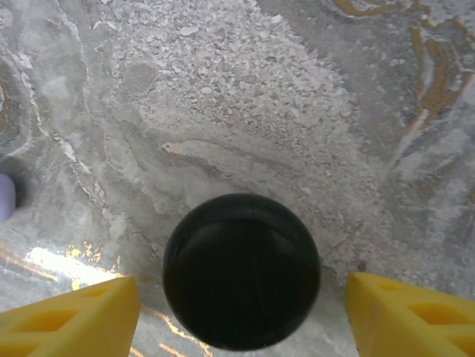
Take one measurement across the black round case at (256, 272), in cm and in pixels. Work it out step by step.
True size ≈ 4.7 cm
Endpoints: (162, 272), (320, 272)
Apparent size = 320 - 162 = 158 px
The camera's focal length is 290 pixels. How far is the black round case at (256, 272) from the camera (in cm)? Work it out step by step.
Depth = focal length × true size / apparent size = 290 × 4.7 / 158 = 8.6 cm
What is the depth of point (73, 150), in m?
0.101
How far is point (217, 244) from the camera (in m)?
0.081
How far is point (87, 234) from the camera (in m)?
0.104
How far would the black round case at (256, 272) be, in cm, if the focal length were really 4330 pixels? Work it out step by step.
Depth = focal length × true size / apparent size = 4330 × 4.7 / 158 = 128.8 cm
